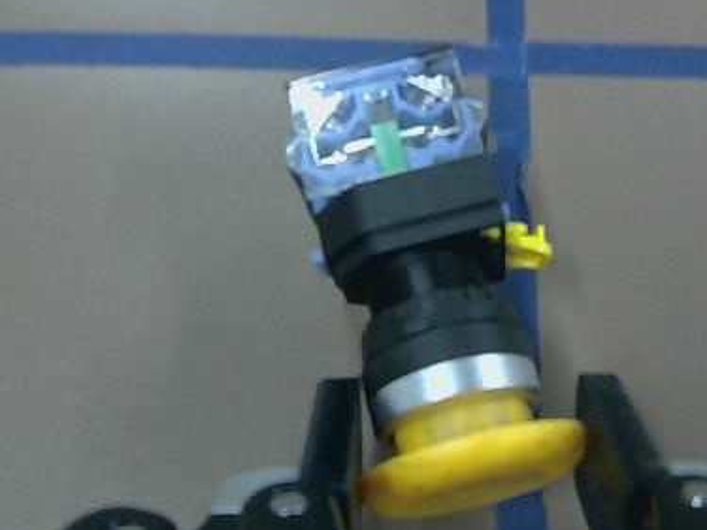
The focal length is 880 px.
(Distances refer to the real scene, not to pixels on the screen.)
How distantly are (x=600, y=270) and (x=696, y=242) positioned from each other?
0.074 feet

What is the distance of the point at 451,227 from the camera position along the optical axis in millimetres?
147

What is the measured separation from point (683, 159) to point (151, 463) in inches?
5.05

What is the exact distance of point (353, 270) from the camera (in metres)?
0.150

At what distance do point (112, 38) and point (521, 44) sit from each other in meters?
0.097

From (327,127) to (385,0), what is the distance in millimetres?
66

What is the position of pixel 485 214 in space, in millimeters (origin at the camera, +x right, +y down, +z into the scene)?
(22, -9, 146)

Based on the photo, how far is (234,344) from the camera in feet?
0.567

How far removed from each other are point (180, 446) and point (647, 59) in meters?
0.135

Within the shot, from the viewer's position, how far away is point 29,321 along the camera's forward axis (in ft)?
0.584

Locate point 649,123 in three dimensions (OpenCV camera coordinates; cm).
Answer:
(6.7, -3.2, 19.6)

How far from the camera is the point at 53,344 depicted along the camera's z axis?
17.5 centimetres

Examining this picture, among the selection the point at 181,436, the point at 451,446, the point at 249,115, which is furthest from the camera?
the point at 249,115

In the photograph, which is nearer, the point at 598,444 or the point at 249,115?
the point at 598,444

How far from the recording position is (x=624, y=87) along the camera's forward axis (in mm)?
200

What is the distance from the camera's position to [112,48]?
0.683 ft

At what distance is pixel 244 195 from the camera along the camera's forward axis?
0.631 feet

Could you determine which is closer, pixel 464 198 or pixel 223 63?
pixel 464 198

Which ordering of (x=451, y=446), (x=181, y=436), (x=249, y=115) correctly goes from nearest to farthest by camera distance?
(x=451, y=446)
(x=181, y=436)
(x=249, y=115)

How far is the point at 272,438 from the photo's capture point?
0.165m

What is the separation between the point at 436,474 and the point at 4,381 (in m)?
0.089

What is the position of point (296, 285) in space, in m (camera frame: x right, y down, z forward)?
(-0.011, 0.004, 0.177)

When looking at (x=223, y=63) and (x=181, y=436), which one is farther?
(x=223, y=63)
